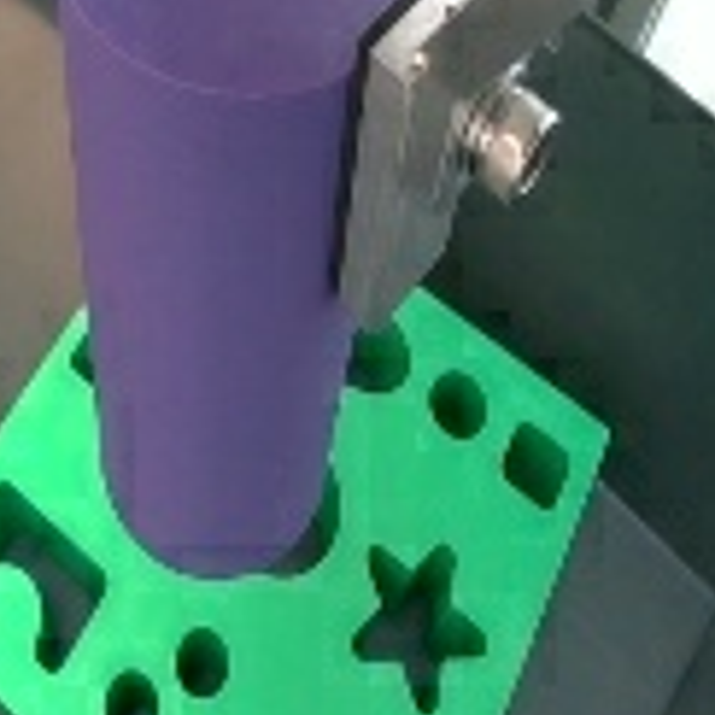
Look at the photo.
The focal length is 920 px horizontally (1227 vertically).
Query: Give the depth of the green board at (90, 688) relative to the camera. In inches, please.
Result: 14.2 inches
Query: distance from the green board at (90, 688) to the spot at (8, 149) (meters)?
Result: 0.258 meters
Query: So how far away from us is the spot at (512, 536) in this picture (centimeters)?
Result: 41.7 centimeters
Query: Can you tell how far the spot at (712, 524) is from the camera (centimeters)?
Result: 46.5 centimeters
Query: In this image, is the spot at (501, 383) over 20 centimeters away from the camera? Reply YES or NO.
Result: YES
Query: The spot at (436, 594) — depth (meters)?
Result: 0.429 meters
